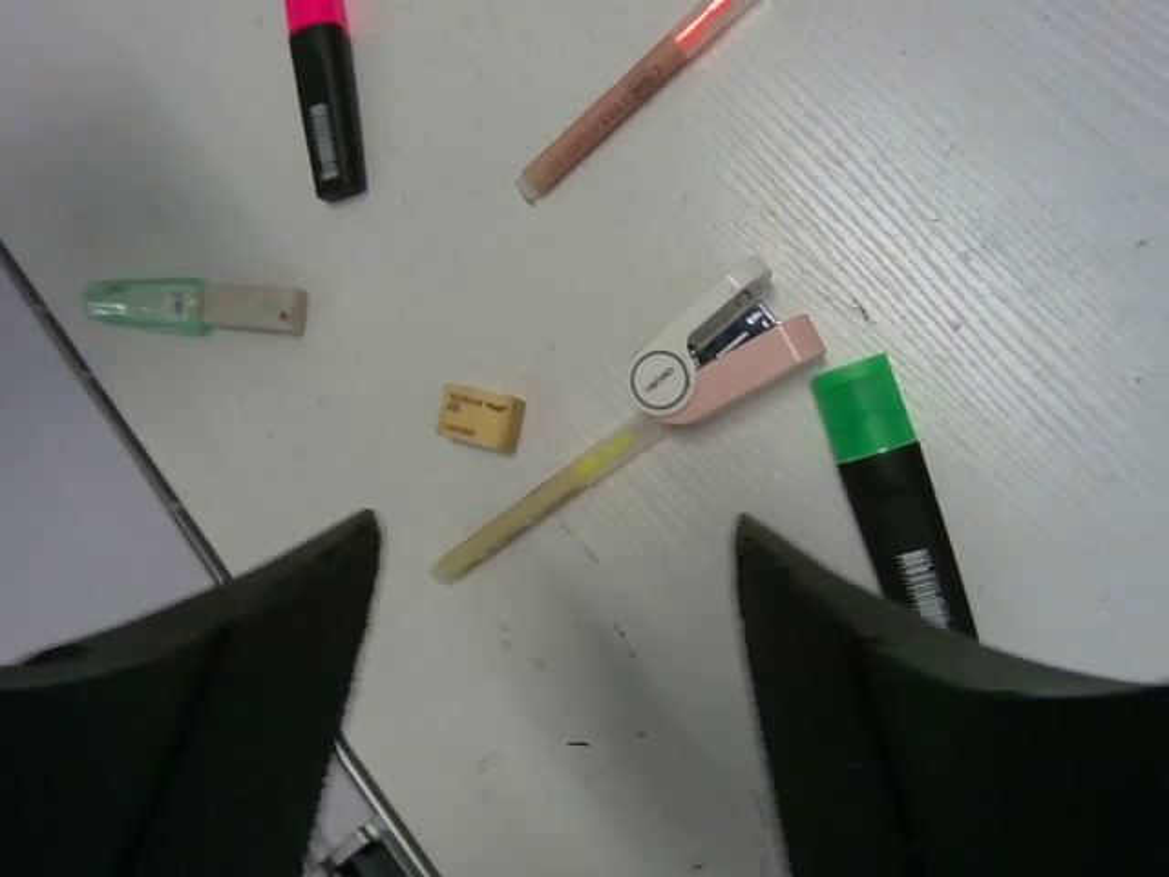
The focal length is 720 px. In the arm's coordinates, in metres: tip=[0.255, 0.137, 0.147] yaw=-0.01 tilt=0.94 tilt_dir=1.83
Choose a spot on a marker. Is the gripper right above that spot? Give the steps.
Marker: at (879, 455)
Going straight down, the gripper lands at: (688, 494)
Gap right in the image ~ 0.068 m
Gap up in the image ~ 0.017 m
Image right, in the arm's axes = (cos(yaw), sin(yaw)) = (cos(-0.01), sin(-0.01)) = (1.000, -0.010)
Image up, in the arm's axes = (-sin(yaw), cos(yaw)) = (0.010, 1.000)
Move = gap right * image right + gap up * image up = 0.068 * (1.000, -0.010) + 0.017 * (0.010, 1.000) = (0.068, 0.016) m
Goal = tip + move = (0.255, 0.137) + (0.068, 0.016) = (0.323, 0.153) m
Length of the move = sqrt(0.068**2 + 0.016**2) = 0.070 m
Lined up (within 0.02 m)? 0.070 >= 0.02, so no
